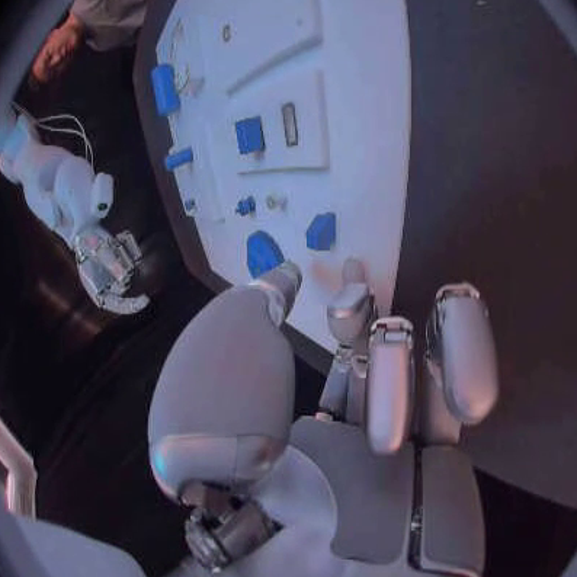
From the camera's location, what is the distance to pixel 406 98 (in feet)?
0.24

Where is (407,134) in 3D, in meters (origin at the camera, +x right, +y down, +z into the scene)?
(0.060, -0.067, 0.081)

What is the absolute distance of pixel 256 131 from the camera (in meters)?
0.14

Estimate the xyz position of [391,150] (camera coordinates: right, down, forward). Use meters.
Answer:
(0.055, -0.063, 0.091)

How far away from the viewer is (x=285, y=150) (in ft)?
0.45

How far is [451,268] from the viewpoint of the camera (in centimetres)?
9.3

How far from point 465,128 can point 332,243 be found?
10.8 cm

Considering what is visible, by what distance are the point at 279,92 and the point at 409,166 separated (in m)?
0.10

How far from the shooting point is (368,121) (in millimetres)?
92

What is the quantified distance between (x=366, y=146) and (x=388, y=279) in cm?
7.4

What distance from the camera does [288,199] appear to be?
0.17 m

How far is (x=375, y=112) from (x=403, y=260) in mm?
76

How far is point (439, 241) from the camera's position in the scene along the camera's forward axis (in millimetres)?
93

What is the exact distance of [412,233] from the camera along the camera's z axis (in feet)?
0.34

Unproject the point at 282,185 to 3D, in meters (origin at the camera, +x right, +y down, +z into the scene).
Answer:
(-0.006, -0.072, 0.165)

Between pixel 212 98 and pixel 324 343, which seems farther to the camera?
pixel 324 343

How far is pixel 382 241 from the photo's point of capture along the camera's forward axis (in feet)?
0.40

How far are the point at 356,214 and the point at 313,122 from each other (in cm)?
5.7

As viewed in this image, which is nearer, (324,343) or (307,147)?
(307,147)

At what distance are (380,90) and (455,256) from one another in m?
0.09

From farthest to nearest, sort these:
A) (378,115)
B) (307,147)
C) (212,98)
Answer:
(212,98) > (307,147) > (378,115)

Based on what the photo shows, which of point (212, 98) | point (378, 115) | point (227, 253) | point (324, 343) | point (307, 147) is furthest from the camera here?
point (227, 253)

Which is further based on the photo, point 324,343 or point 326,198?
point 324,343
